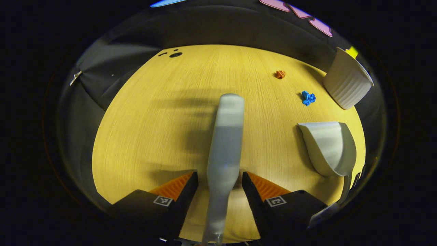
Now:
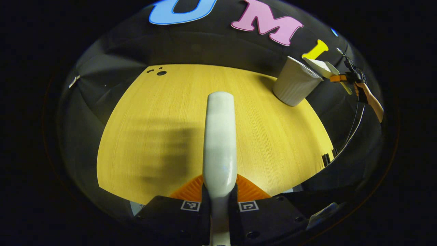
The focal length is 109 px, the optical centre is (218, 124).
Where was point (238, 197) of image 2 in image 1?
on the gripper
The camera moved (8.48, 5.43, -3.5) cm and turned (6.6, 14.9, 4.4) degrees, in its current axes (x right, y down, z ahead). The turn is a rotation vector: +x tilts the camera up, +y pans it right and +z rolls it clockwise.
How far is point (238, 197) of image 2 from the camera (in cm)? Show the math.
Match in image 1: it moves with the camera, so can't triangulate
Estimated depth ≈ 7.7 cm
